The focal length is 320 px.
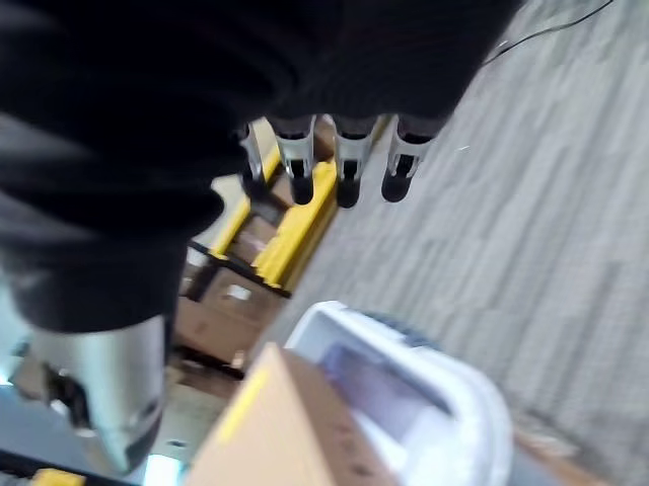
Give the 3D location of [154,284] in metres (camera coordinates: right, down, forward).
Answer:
(-0.055, 0.009, 0.115)

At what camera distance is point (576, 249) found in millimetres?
718

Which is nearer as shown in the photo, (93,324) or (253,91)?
(253,91)

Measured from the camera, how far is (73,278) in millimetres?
97

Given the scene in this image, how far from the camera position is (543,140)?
2.947 feet

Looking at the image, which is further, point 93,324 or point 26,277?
point 93,324

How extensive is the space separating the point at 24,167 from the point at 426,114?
9.7 cm

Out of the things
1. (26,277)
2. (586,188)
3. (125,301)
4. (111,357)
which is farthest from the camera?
(586,188)

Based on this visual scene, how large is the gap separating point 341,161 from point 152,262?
12.9 cm

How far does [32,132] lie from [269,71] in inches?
1.64

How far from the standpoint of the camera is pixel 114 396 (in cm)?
18.4

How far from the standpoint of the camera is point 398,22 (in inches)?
2.48

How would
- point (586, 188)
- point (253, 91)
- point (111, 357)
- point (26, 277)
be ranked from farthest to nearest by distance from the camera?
point (586, 188), point (111, 357), point (26, 277), point (253, 91)

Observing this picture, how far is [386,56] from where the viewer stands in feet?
0.228

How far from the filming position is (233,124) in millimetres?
63

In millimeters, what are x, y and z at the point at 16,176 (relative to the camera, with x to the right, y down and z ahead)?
(-59, -17, 65)

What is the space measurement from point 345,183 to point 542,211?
0.843 m

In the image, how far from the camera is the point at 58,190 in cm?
6.4

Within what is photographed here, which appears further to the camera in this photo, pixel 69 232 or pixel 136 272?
pixel 136 272

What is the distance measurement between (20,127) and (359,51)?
0.063 metres

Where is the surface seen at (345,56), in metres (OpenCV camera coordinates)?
(0.008, -0.043, 0.068)

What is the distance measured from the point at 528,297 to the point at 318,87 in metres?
0.855

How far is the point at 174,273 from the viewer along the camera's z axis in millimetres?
120
